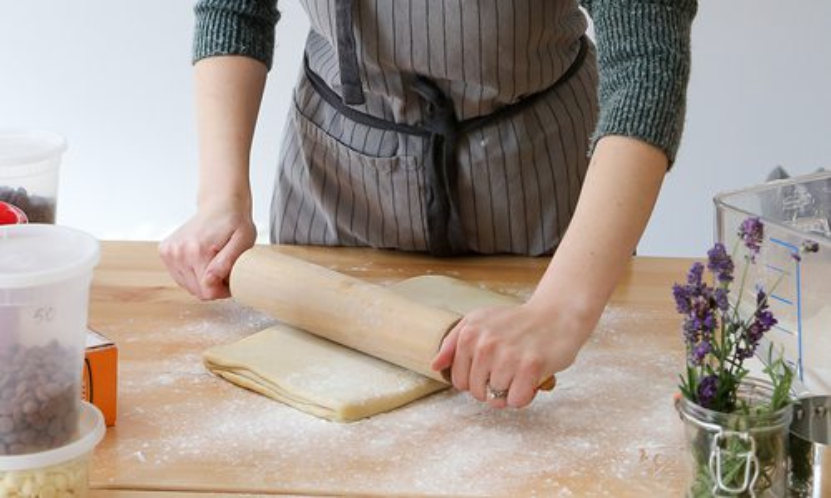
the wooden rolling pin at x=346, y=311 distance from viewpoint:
198.6 cm.
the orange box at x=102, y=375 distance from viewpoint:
185.0 cm.
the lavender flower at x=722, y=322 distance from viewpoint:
167.8 cm.
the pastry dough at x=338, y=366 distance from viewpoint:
197.3 cm.
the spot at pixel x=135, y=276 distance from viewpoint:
228.7 cm.
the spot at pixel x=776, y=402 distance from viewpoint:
164.3 cm.
